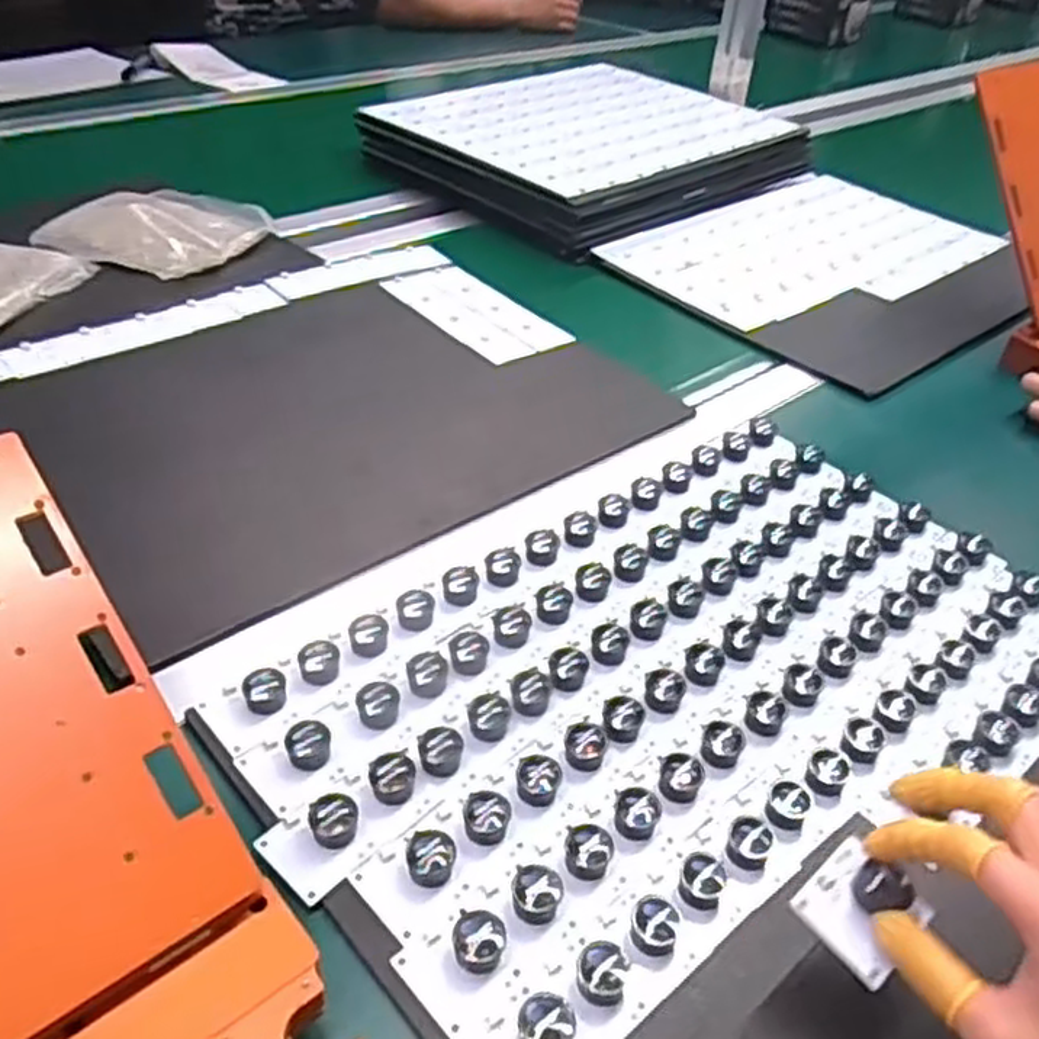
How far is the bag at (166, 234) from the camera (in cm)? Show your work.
Endpoints: (30, 243), (272, 222)
Actual size ≈ 23.7 cm
Size in the image = √((272 − 30)² + (243 − 222)²) = 243 px
Focal length ≈ 950 px
Distance = focal length × actual size / size in the image = 950 × 23.7 / 243 = 92.7 cm
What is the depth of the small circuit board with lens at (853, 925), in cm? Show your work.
Endpoints: (802, 886), (893, 972)
Actual size ≈ 5.2 cm
Size in the image = √((893 − 802)² + (972 − 886)²) = 125 px
Distance = focal length × actual size / size in the image = 950 × 5.2 / 125 = 39.5 cm
